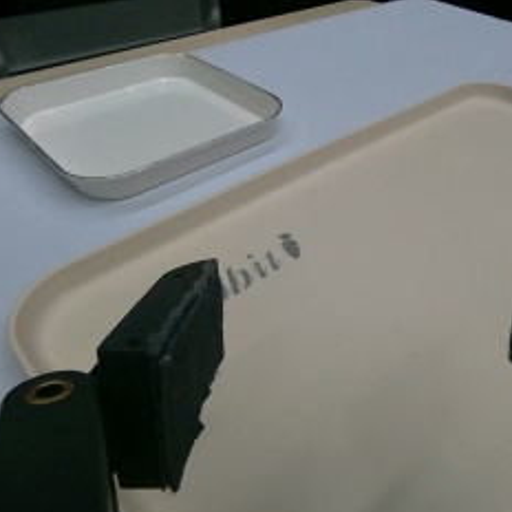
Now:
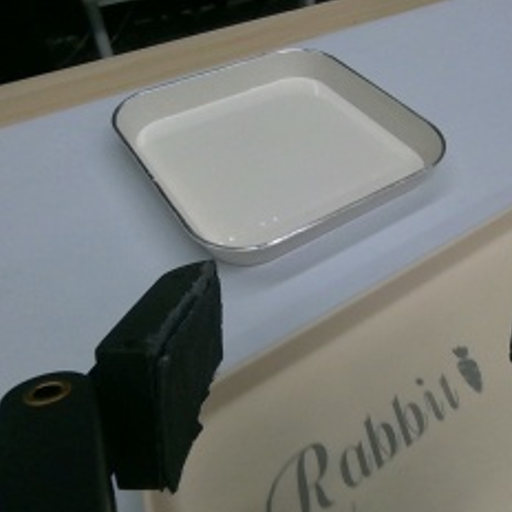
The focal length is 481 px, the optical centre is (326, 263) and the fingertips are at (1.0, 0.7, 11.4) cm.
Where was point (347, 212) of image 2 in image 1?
[200, 152]
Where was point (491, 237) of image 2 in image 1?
[316, 164]
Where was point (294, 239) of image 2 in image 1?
[153, 171]
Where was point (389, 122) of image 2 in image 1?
[239, 98]
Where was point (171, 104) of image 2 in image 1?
[53, 98]
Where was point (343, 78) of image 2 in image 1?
[203, 72]
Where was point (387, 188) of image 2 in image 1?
[233, 133]
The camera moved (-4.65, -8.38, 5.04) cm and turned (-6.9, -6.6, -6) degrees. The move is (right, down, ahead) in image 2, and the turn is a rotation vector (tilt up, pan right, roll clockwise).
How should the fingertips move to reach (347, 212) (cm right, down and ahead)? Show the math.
Match in image 1: (200, 152)
Lens distortion: small
Corrected for the turn = (200, 152) rotated by (6.9, 6.6, 6) degrees = (270, 82)
Disparity in y = 82 - 212 = -130 px
Pixels from centre = 82 - 263 = -181 px
Depth = (focal length * move down - pixels from centre * move ahead) / disparity = (481 * (-8.38) - (-181) * 5.04) / (-130) = (-4030.78 - (-912.24)) / (-130) = -3118.54 / (-130) = 24.0 cm
Right of the camera = (x - centre x) * depth / focal length = (347 - 326) * 24.0 / 481 = 1.0 cm
Down from the camera = (y - centre y) * depth / focal length = (212 - 263) * 24.0 / 481 = -2.5 cm
Offset = (right, down, depth) - fingertips = (1.0, -2.5, 24.0) - (1.0, 0.7, 11.4) = (0.0, -3.2, 12.6) cm
Between the fingers? no
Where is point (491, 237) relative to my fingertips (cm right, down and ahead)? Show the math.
Match in image 1: (316, 164)
Lens distortion: small
Corrected for the turn = (316, 164) rotated by (6.9, 6.6, 6) degrees = (386, 104)
Disparity in y = 104 - 237 = -133 px
Pixels from centre = 104 - 263 = -159 px
Depth = (focal length * move down - pixels from centre * move ahead) / disparity = (481 * (-8.38) - (-159) * 5.04) / (-133) = (-4030.78 - (-801.36)) / (-133) = -3229.42 / (-133) = 24.3 cm
Right of the camera = (x - centre x) * depth / focal length = (491 - 326) * 24.3 / 481 = 8.3 cm
Down from the camera = (y - centre y) * depth / focal length = (237 - 263) * 24.3 / 481 = -1.3 cm
Offset = (right, down, depth) - fingertips = (8.3, -1.3, 24.3) - (1.0, 0.7, 11.4) = (7.3, -2.0, 12.9) cm
Between the fingers? no
